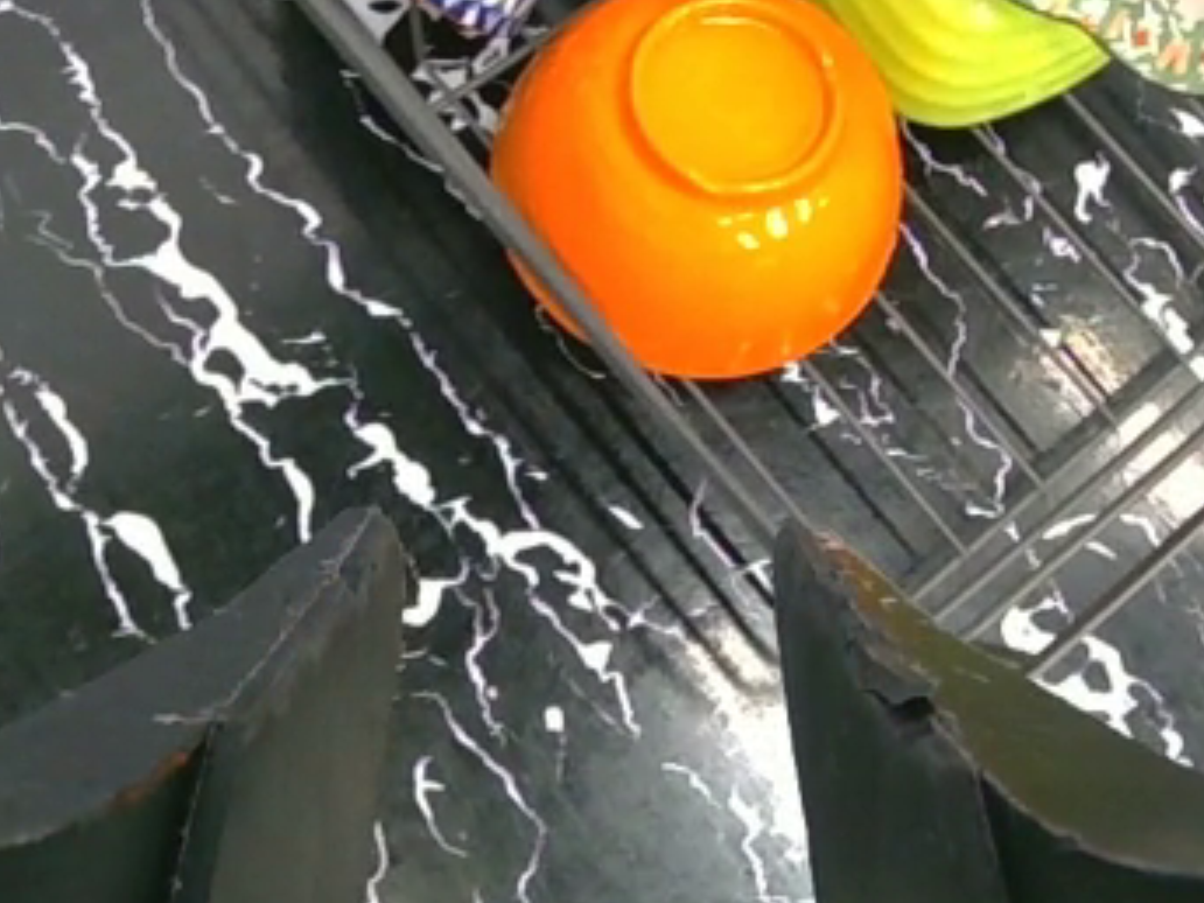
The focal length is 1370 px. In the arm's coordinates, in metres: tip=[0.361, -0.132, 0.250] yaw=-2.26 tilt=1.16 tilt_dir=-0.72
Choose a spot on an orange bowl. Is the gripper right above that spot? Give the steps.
Orange bowl: at (701, 148)
Where the gripper would land: (522, 688)
Error right in the image: about 0.037 m
Error up in the image: about 0.126 m
Image right, in the arm's axes = (cos(yaw), sin(yaw)) = (cos(-2.26), sin(-2.26)) = (-0.636, -0.772)
Image up, in the arm's axes = (-sin(yaw), cos(yaw)) = (0.772, -0.636)
Move = error right * image right + error up * image up = 0.037 * (-0.636, -0.772) + 0.126 * (0.772, -0.636) = (0.074, -0.109) m
Goal = tip + move = (0.361, -0.132) + (0.074, -0.109) = (0.435, -0.241) m
Length of the move = sqrt(0.074^2 + (-0.109)^2) = 0.132 m
Lined up (within 0.02 m)? 0.132 >= 0.02, so no
